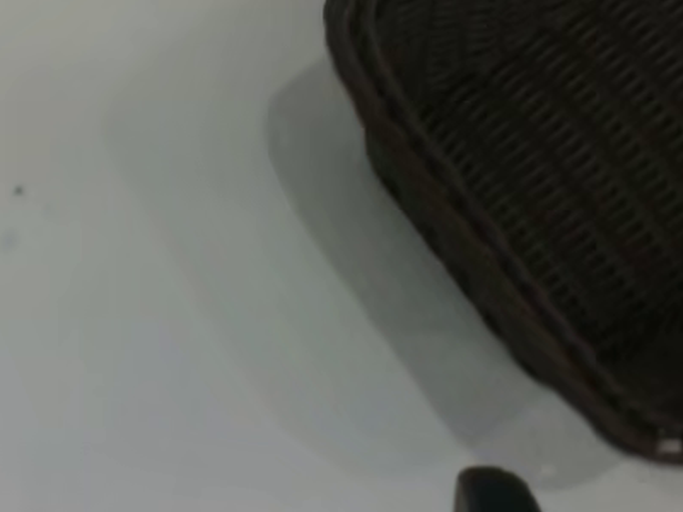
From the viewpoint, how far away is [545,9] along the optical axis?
1.483 ft

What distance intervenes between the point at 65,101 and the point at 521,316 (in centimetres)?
21.5

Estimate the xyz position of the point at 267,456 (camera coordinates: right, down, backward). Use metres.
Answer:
(-0.028, 0.077, -0.394)

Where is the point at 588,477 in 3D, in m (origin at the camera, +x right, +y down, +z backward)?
(0.095, 0.086, -0.410)

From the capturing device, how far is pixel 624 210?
438 mm

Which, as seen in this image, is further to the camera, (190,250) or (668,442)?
(190,250)

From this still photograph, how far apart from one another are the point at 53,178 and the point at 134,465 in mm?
120

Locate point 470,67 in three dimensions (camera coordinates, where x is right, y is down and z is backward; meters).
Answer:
(0.053, -0.079, -0.446)

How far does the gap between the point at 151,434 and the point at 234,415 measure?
33 mm

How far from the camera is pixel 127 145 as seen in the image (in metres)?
0.42

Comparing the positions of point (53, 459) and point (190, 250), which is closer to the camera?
point (53, 459)

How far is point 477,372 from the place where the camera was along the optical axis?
1.367 ft

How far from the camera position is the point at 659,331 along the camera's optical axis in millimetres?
417

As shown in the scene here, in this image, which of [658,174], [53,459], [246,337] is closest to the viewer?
[53,459]

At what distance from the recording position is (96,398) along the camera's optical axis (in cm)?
39.1

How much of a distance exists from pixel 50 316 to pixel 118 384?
0.04 meters

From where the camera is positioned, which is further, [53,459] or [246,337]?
[246,337]

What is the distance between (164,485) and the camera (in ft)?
1.26

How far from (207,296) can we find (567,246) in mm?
147

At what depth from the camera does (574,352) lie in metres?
0.32

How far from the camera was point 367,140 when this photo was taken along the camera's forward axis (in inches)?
16.86

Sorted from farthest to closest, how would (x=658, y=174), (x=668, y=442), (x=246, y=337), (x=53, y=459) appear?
(x=658, y=174) → (x=246, y=337) → (x=53, y=459) → (x=668, y=442)

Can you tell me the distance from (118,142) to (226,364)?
0.336 ft
